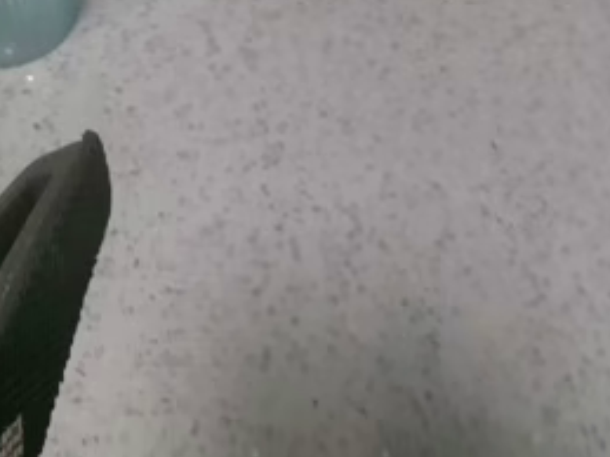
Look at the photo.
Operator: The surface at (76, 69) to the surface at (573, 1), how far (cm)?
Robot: 26.2
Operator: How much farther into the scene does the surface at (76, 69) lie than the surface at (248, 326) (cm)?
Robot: 5.8
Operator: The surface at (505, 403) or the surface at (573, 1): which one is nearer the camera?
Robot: surface at (505, 403)
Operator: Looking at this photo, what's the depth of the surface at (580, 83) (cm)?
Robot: 37.9
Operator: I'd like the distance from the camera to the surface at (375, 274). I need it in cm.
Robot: 31.9
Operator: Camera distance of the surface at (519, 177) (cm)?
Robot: 34.8
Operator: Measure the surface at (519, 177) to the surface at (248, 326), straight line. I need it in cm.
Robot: 14.2
